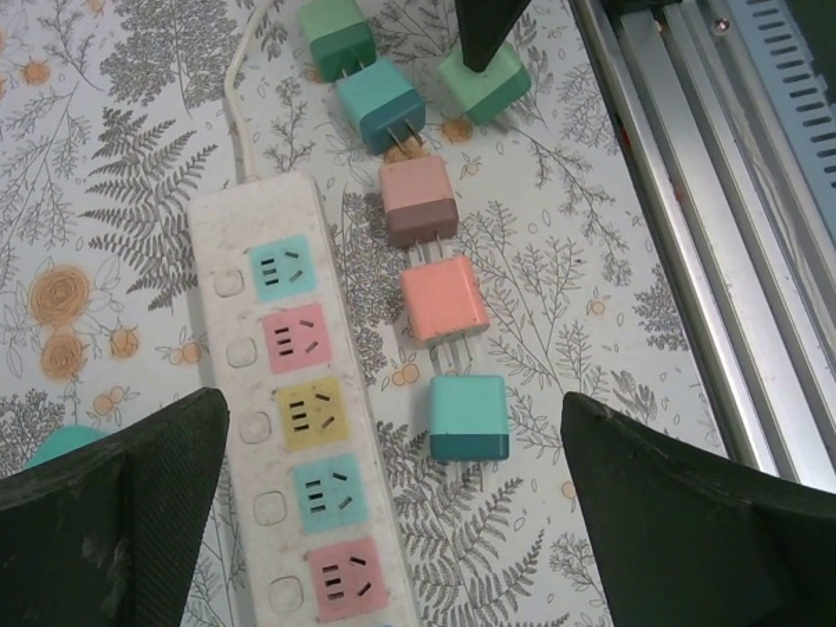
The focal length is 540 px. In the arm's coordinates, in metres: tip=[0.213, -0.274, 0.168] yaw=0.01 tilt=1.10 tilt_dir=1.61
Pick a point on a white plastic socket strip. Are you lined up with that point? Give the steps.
White plastic socket strip: at (233, 368)
Spot straight below the gripper: (415, 432)
Offset right in the picture ≈ -0.098 m
Offset up in the picture ≈ 0.034 m
Picture right, in the arm's axes = (cos(yaw), sin(yaw)) = (cos(0.01), sin(0.01)) = (1.000, 0.010)
Picture up, in the arm's axes = (-sin(yaw), cos(yaw)) = (-0.010, 1.000)
Move = offset right × picture right + offset up × picture up = -0.098 × (1.000, 0.010) + 0.034 × (-0.010, 1.000) = (-0.098, 0.033) m
New position = tip + move = (0.213, -0.274) + (-0.098, 0.033) = (0.115, -0.241) m
Distance to move = √((-0.098)² + 0.033²) = 0.103 m
Lined up (within 0.02 m)? 0.103 ≥ 0.02, so no
